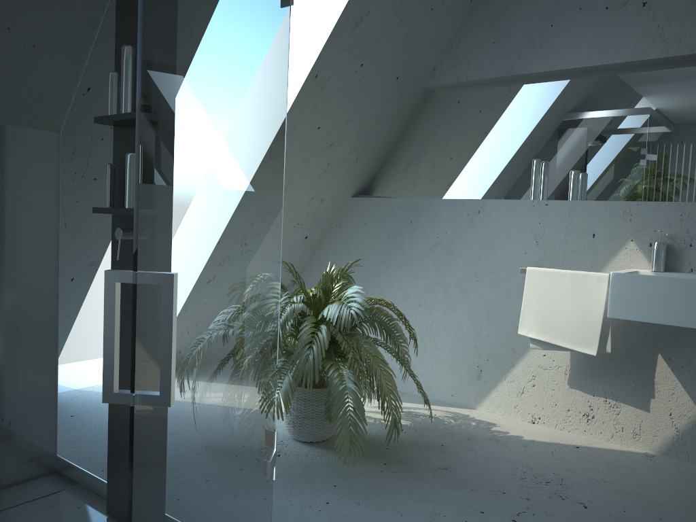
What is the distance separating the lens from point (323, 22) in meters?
2.95

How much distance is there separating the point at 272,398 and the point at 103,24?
1.50 metres

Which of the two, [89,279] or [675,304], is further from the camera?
[675,304]

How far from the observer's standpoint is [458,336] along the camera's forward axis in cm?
358

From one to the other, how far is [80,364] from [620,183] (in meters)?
2.69

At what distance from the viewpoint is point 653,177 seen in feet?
9.93

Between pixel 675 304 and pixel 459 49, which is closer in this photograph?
pixel 675 304

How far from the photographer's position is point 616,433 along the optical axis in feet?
10.0

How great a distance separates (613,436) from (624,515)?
83cm

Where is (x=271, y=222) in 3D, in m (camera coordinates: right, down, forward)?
(-0.19, -0.09, 1.47)

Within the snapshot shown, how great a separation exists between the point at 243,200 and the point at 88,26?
1443 millimetres

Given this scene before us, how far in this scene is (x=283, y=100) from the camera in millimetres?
1553

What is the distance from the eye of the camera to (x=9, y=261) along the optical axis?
2.27 metres

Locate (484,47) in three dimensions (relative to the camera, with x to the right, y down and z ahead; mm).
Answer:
(780, -1217, 3433)

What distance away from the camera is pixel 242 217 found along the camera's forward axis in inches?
45.5

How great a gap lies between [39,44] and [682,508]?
2960 millimetres

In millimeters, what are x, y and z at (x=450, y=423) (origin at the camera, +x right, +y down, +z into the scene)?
(556, 879, 3254)

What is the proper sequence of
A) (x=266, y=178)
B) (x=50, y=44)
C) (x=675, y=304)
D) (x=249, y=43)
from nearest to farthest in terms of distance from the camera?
(x=249, y=43)
(x=266, y=178)
(x=50, y=44)
(x=675, y=304)

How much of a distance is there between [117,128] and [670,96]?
8.43 feet

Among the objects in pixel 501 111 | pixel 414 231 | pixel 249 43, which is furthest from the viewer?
pixel 414 231

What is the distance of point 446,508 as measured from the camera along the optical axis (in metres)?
2.28

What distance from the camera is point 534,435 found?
3.13 meters
